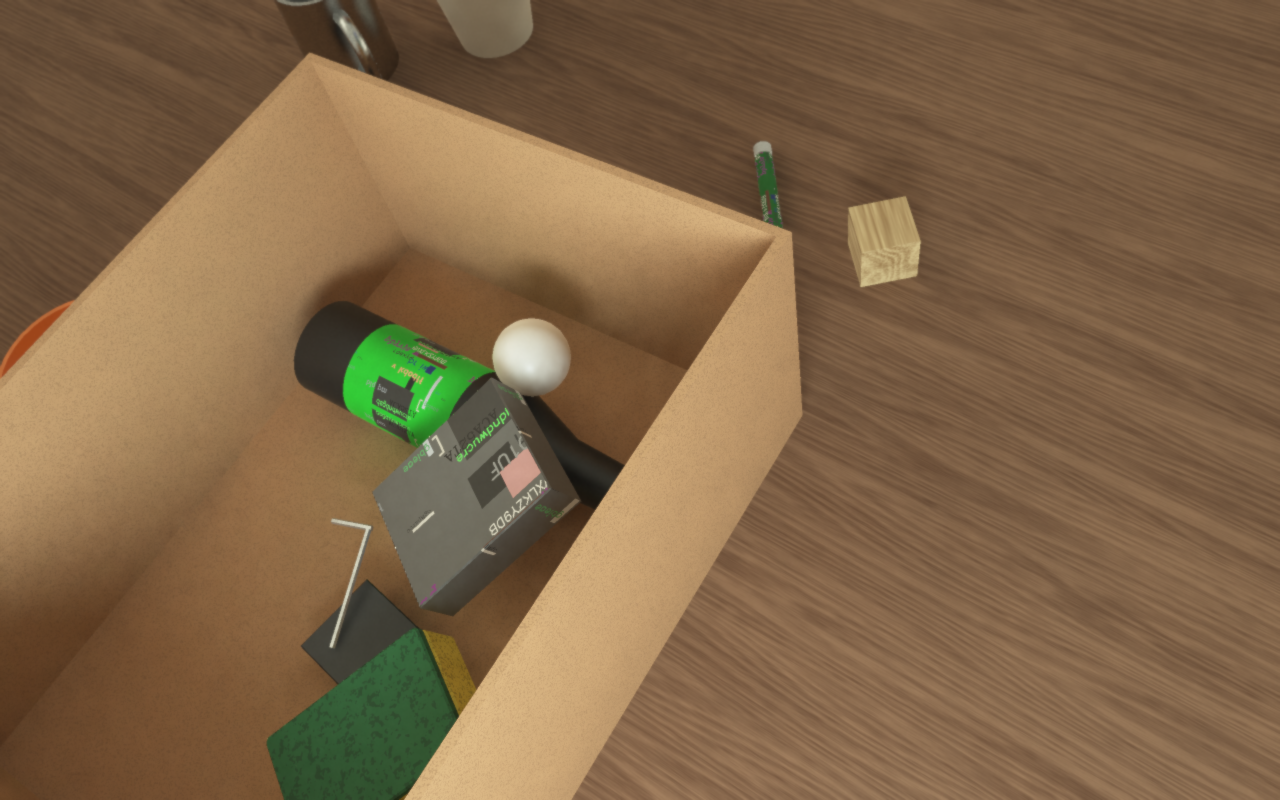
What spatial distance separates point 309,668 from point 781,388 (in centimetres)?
30.1

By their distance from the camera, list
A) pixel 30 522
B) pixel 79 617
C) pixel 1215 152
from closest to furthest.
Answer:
pixel 30 522, pixel 79 617, pixel 1215 152

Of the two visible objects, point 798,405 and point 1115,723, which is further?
point 798,405

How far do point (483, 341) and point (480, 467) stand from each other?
0.162 meters

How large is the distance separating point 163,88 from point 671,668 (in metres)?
0.629

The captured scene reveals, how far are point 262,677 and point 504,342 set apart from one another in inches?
9.04

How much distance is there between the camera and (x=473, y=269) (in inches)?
28.68

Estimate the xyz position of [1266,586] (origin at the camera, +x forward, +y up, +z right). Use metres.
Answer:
(0.561, -0.094, 0.315)

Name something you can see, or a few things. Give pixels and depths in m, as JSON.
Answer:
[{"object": "ball", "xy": [531, 357], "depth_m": 0.594}, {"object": "hex key", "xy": [355, 572], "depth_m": 0.605}]

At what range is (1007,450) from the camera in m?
0.620

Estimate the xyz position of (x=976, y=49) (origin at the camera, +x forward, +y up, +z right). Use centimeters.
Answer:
(77.3, 24.3, 23.3)

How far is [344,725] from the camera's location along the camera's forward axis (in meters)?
0.540

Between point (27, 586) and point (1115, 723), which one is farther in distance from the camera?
point (27, 586)

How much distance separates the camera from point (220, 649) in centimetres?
62.9

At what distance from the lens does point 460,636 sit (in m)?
0.611

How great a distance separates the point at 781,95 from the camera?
0.780 metres

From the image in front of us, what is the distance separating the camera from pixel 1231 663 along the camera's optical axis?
54.6 cm

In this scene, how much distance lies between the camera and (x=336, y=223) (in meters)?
0.686
